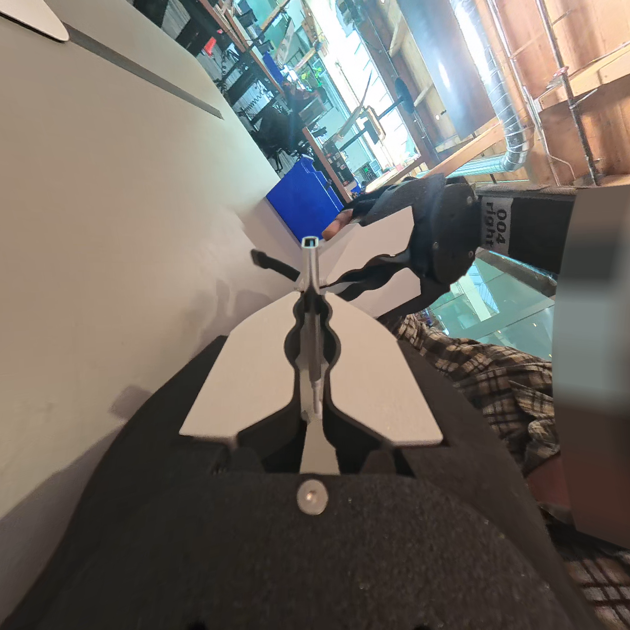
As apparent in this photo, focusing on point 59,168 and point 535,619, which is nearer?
point 535,619

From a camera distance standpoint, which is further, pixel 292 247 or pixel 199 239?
pixel 292 247

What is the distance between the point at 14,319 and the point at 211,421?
117mm

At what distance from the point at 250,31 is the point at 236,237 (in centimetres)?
691.4

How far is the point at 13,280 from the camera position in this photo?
121 mm

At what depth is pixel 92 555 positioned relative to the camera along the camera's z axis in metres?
0.042

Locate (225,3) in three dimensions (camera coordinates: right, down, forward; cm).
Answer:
(-73.1, -255.0, 216.1)

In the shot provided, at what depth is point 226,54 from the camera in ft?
14.736

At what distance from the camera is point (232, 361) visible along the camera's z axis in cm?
8.4

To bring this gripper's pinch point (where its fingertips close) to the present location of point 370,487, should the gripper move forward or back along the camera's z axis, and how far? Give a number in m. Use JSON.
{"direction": "back", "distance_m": 0.092}

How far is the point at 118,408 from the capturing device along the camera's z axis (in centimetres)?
13.0

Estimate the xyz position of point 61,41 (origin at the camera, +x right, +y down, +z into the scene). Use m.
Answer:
(-0.227, -0.246, 0.237)

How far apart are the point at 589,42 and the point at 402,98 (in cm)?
177.2

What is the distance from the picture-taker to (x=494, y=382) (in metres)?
0.391

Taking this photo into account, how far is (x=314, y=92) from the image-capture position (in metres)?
3.323

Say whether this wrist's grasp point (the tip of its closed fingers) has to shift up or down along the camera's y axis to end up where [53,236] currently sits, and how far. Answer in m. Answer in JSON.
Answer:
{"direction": "up", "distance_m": 0.034}

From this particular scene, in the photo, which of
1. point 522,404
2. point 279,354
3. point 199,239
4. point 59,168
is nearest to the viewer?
point 279,354

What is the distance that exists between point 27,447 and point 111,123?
0.274 m

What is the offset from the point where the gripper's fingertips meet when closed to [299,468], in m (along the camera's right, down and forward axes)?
(-0.012, 0.134, 0.070)

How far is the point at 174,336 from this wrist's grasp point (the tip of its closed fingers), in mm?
103

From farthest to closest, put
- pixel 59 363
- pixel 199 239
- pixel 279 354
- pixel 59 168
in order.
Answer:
pixel 199 239
pixel 59 168
pixel 59 363
pixel 279 354

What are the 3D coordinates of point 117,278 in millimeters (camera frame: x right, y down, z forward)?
(-123, -23, 165)

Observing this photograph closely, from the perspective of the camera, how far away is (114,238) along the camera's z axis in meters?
0.178

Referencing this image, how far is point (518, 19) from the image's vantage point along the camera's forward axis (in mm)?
2875

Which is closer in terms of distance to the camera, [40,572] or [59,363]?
[40,572]

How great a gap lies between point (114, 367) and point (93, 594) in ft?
0.406

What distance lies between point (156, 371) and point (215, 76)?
551.1 centimetres
